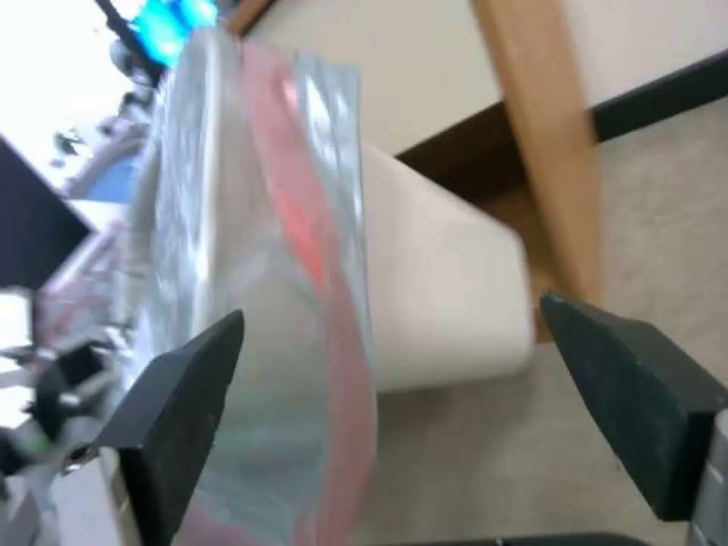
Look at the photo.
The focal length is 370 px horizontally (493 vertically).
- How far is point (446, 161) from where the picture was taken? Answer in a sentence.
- Relative to the camera, point (446, 161) sits at a depth of 29.7 inches.
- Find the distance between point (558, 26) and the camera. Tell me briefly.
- Looking through the camera, point (558, 26) is about 20.4 inches away.
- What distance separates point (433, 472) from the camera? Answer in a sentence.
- In this image, the depth of point (433, 472) is roughly 19.4 inches.
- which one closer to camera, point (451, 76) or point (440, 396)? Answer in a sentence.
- Between point (451, 76) and point (440, 396), the one that comes first in depth is point (451, 76).
